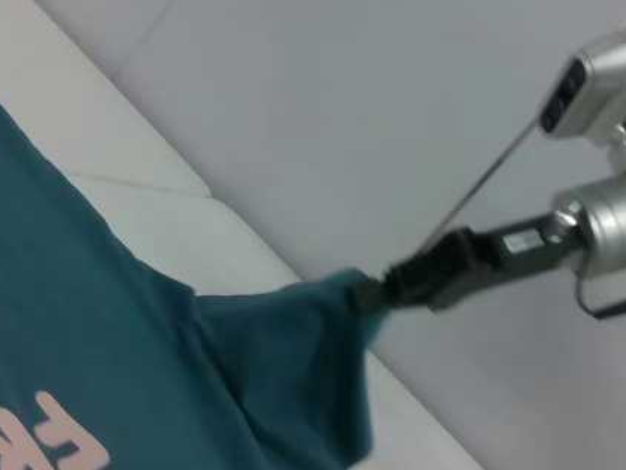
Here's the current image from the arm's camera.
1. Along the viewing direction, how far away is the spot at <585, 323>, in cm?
In camera coordinates, the spot at <585, 323> has a depth of 81.7 cm.
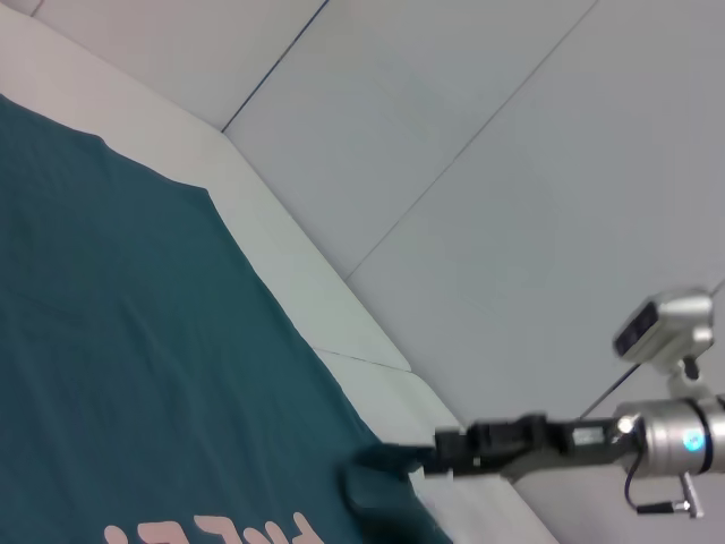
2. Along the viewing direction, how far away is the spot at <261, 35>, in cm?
In camera coordinates, the spot at <261, 35> has a depth of 110.9 cm.
